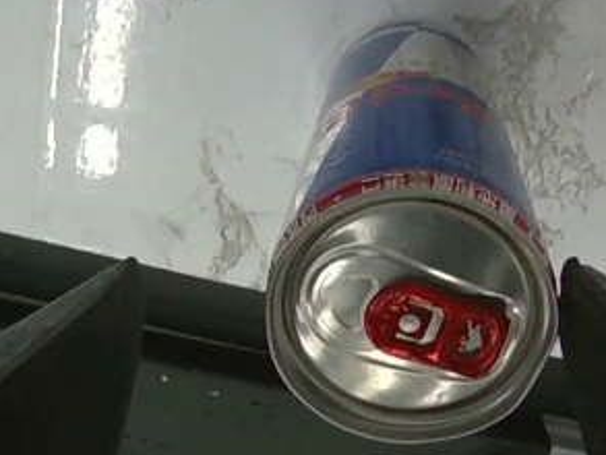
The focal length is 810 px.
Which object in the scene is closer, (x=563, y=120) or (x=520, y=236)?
(x=520, y=236)

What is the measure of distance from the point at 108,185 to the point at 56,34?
2.14 inches

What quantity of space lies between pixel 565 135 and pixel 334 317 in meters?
0.148

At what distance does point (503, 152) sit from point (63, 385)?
9.7 centimetres

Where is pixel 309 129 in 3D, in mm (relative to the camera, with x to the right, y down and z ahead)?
(2, -33, 270)

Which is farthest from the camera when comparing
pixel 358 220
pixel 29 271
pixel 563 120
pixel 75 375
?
pixel 29 271

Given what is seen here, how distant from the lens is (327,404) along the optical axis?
0.502 feet

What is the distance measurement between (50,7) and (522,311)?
0.627 ft

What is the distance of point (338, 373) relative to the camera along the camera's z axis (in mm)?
151

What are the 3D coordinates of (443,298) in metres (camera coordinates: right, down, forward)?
(0.024, 0.012, 0.139)

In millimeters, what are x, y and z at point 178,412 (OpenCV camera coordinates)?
(-48, 72, 325)

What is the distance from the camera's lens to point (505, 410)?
147 millimetres

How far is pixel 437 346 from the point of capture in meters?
0.143

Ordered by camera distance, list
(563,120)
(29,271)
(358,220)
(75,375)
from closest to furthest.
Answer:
(75,375)
(358,220)
(563,120)
(29,271)

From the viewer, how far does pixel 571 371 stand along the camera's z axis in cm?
14.0

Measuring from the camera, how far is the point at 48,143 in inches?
11.16

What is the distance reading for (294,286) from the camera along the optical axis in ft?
0.476

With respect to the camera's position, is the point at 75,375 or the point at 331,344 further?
the point at 331,344

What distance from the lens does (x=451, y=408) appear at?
15.0 centimetres

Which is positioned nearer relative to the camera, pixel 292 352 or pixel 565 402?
pixel 292 352

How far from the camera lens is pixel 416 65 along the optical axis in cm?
20.0

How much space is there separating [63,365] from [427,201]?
0.062 meters

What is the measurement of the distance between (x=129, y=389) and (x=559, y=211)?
0.176 metres
